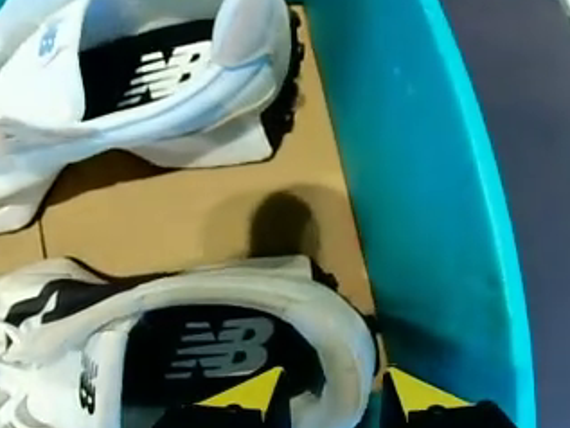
what is distance of point 418,42 to the camera
Tell me briefly.
Answer:
The scene depth at point 418,42 is 12 centimetres.
Distance of point 35,216 from camera < 11 centimetres?
Answer:
no
Compared with point 428,130, is point 256,319 farther from the camera?
Answer:
yes
